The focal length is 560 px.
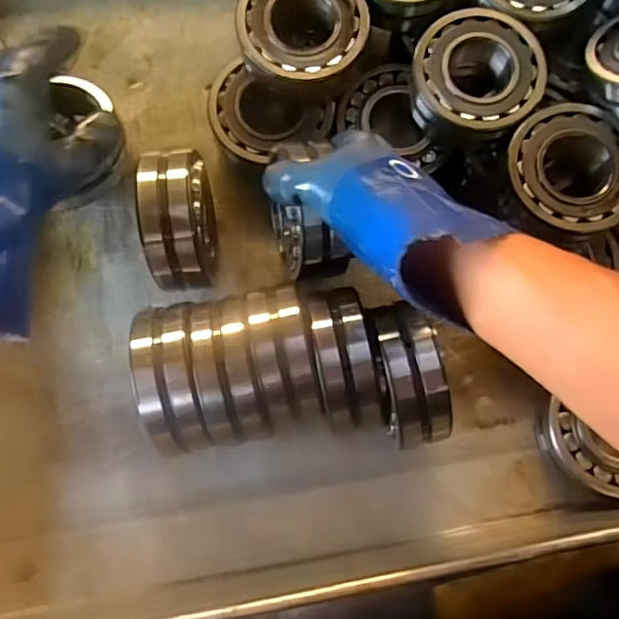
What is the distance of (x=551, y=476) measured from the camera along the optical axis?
1.605 ft

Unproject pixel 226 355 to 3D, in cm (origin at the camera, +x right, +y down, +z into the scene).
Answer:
(-5.9, 3.3, 40.5)

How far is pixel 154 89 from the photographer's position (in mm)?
573

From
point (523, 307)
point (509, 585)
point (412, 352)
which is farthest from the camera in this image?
point (509, 585)

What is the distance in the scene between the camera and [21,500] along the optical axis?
0.50m

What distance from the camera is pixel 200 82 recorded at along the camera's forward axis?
573 mm

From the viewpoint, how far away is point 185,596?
1.576 ft

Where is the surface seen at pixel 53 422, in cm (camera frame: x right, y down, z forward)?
(-22.7, 10.1, 51.7)

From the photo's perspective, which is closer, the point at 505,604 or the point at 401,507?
the point at 401,507

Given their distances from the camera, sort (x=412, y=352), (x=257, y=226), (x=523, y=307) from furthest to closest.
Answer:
(x=257, y=226) > (x=412, y=352) > (x=523, y=307)

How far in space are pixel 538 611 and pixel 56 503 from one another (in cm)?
48.9

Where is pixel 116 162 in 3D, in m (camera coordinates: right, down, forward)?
(-0.171, -0.132, 0.506)

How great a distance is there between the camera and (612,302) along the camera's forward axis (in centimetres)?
26.2

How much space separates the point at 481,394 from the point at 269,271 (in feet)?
0.76

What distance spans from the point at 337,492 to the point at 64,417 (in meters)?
0.25

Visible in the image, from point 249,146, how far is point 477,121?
8.17 inches

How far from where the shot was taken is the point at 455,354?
0.53 m

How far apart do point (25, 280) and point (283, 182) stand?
188mm

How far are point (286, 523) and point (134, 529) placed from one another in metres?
0.13

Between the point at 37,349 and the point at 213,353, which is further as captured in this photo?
the point at 37,349

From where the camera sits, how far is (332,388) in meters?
0.40

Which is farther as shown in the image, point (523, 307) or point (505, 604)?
point (505, 604)

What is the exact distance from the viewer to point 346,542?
48.8cm
